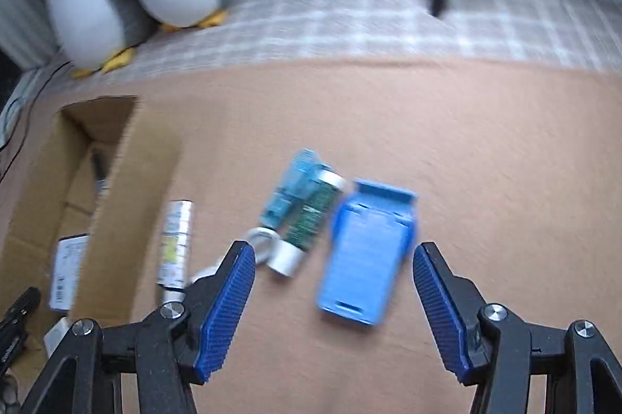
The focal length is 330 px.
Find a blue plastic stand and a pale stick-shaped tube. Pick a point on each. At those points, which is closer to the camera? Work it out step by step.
Blue plastic stand: pixel (365, 256), depth ≈ 17.4 cm
Pale stick-shaped tube: pixel (176, 246), depth ≈ 21.0 cm
Compare the depths: 17.4 < 21.0
Answer: blue plastic stand
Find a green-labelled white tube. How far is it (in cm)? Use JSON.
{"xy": [309, 225], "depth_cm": 19.6}
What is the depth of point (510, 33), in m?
0.25
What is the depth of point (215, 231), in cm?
22.0
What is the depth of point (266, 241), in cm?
20.6
